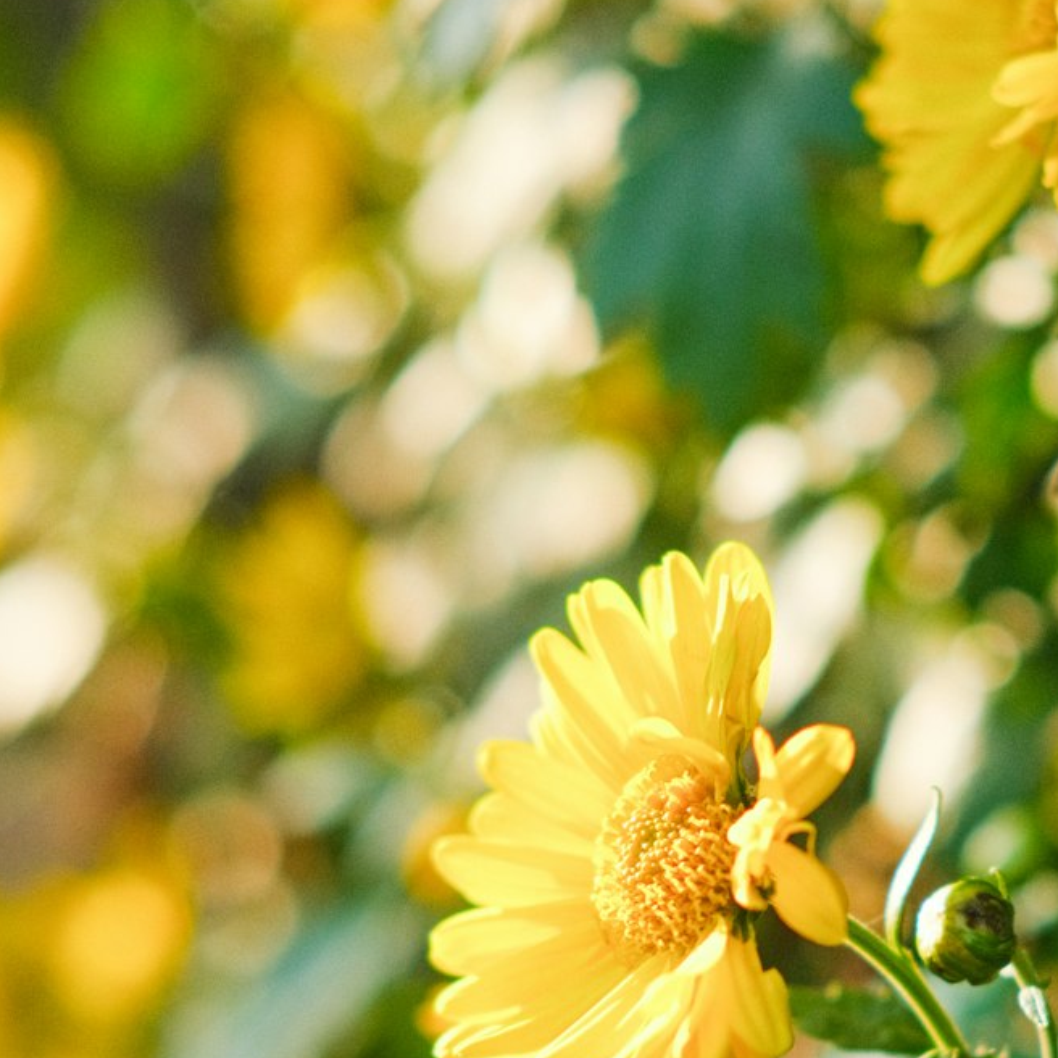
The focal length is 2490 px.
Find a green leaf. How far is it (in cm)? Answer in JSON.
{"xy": [726, 216], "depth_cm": 29.5}
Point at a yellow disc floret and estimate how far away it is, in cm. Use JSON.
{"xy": [663, 863], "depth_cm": 19.0}
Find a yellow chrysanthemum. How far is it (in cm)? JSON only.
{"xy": [641, 884], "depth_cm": 19.1}
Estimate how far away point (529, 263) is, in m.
0.364
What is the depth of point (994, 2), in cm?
22.3
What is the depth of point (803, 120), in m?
0.297
